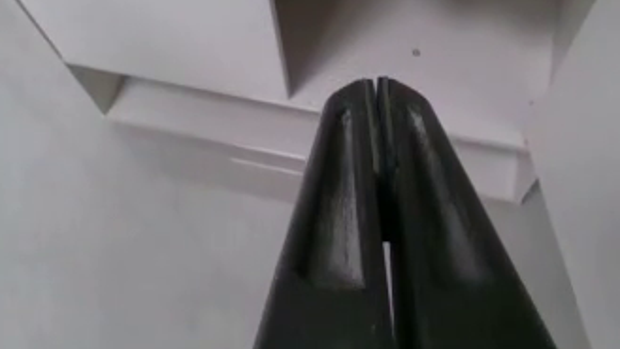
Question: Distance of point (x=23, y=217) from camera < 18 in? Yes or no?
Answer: No

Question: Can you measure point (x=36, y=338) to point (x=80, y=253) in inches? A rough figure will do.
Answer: 4 in

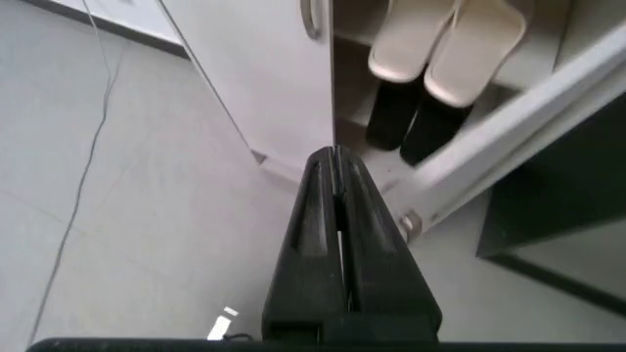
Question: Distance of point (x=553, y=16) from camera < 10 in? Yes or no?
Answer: No

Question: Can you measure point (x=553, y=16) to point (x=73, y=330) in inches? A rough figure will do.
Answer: 50 in

